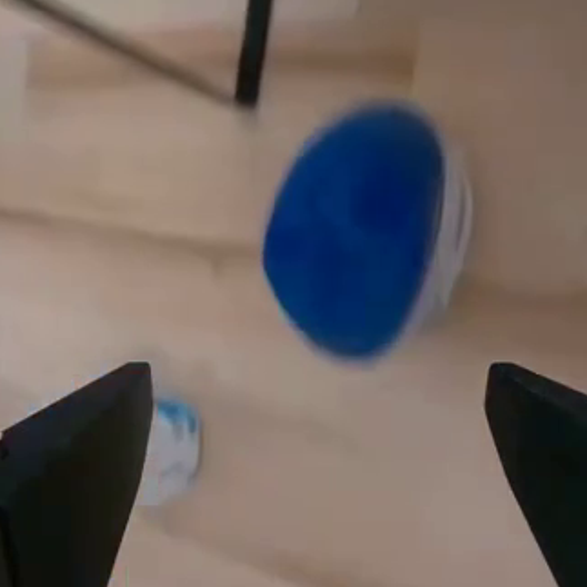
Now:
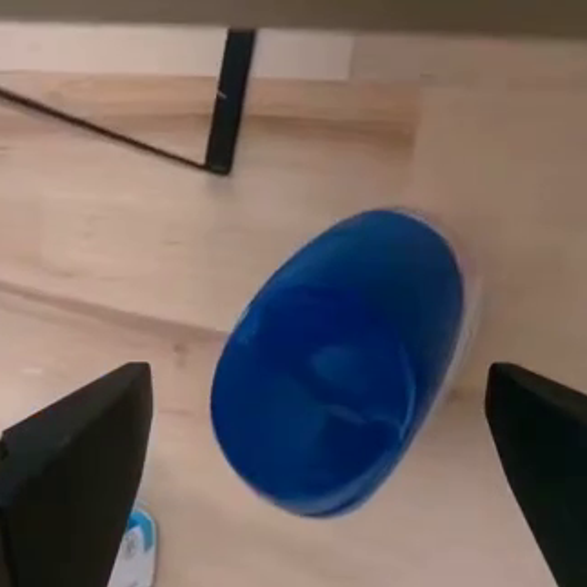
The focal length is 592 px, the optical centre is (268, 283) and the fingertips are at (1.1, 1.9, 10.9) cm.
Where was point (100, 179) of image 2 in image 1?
[142, 120]
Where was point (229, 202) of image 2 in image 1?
[255, 133]
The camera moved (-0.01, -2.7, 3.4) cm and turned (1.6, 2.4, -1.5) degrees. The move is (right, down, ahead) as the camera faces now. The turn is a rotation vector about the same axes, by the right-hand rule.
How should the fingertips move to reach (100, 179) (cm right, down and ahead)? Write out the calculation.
Same point in image 1: (142, 120)
Lens distortion: small
Corrected for the turn = (142, 120) rotated by (-1.6, -2.4, 1.5) degrees = (121, 133)
Parallax in y = 133 − 179 = -46 px
Pixels from centre = 133 − 283 = -150 px
Depth = (focal length × move down − pixels from centre × move ahead) / parallax = (592 × (-2.7) − (-150) × 3.4) / (-46) = (-1598.4 − (-510)) / (-46) = -1088.4 / (-46) = 23.7 cm
Right of the camera = (x − centre x) × depth / focal length = (100 − 268) × 23.7 / 592 = -6.7 cm
Down from the camera = (y − centre y) × depth / focal length = (179 − 283) × 23.7 / 592 = -4.2 cm
Offset = (right, down, depth) − fingertips = (-6.7, -4.2, 23.7) − (1.1, 1.9, 10.9) = (-7.8, -6.1, 12.8) cm
If I closed now, would that point be between the fingertips? no
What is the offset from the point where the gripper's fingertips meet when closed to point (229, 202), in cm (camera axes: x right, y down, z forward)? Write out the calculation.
Same point in image 1: (255, 133)
Lens distortion: small
Corrected for the turn = (255, 133) rotated by (-1.6, -2.4, 1.5) degrees = (234, 150)
Parallax in y = 150 − 202 = -52 px
Pixels from centre = 150 − 283 = -133 px
Depth = (focal length × move down − pixels from centre × move ahead) / parallax = (592 × (-2.7) − (-133) × 3.4) / (-52) = (-1598.4 − (-452.2)) / (-52) = -1146.2 / (-52) = 22.0 cm
Right of the camera = (x − centre x) × depth / focal length = (229 − 268) × 22.0 / 592 = -1.4 cm
Down from the camera = (y − centre y) × depth / focal length = (202 − 283) × 22.0 / 592 = -3.0 cm
Offset = (right, down, depth) − fingertips = (-1.4, -3.0, 22.0) − (1.1, 1.9, 10.9) = (-2.5, -4.9, 11.1) cm
If I closed now, would that point be between the fingertips? no
